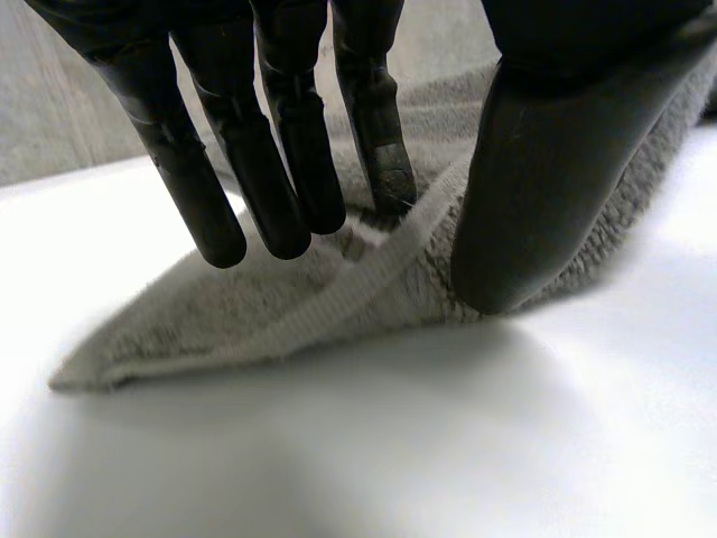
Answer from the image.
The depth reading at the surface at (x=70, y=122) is 53.8 cm.
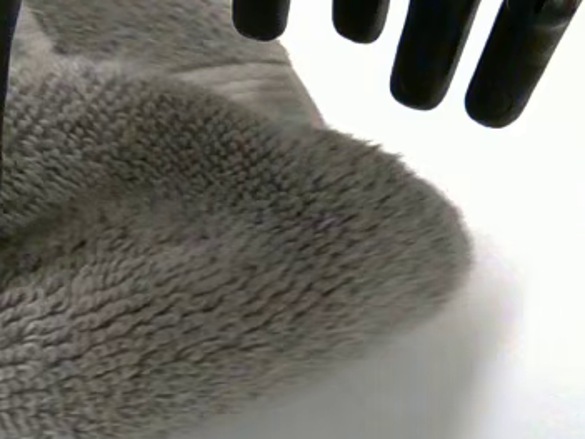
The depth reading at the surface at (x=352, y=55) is 30.2 cm.
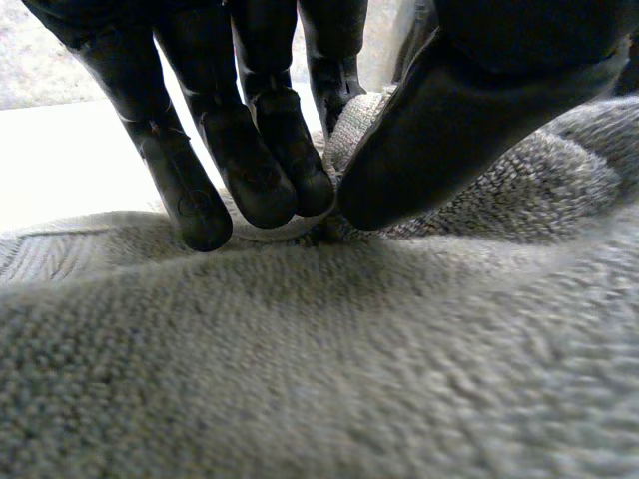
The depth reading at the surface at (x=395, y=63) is 120.5 cm.
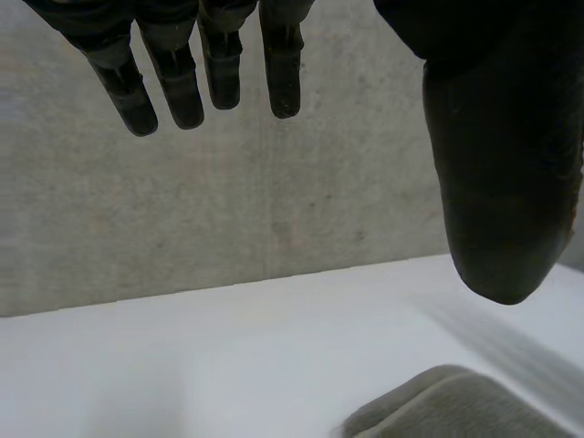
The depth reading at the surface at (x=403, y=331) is 55.2 cm.
